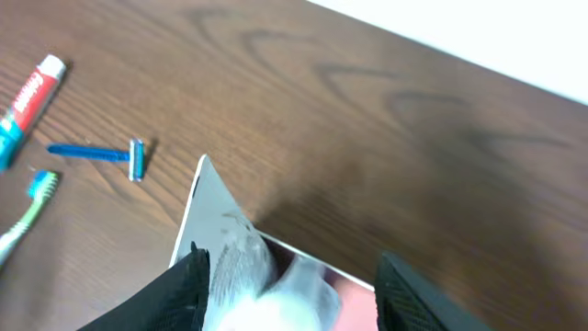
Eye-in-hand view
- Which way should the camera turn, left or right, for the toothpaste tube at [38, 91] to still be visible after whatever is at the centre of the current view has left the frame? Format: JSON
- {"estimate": "left"}
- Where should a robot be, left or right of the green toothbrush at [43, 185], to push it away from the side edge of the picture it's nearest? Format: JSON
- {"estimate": "left"}
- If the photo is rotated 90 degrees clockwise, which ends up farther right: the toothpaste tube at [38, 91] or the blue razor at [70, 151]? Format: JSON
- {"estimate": "the toothpaste tube"}
